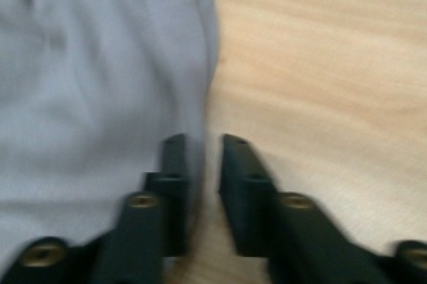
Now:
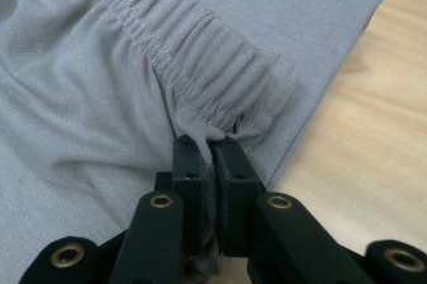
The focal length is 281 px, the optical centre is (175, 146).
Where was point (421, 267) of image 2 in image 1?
on the gripper
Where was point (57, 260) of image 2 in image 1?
on the gripper
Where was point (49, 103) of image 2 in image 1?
out of view
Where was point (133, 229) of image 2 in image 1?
on the gripper
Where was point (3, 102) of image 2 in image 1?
out of view
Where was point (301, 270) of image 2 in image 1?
on the gripper
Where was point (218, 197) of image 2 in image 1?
on the gripper
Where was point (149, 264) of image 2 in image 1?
on the gripper
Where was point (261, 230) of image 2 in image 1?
on the gripper
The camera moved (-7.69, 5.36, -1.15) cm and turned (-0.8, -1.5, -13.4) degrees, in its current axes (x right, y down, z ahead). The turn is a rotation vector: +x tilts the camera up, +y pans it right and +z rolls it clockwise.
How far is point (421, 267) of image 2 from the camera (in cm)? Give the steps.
In image 1: it moves with the camera, so can't triangulate
Depth ≈ 5.2 cm
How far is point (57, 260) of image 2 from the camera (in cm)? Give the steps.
In image 1: it moves with the camera, so can't triangulate
Depth ≈ 5.5 cm
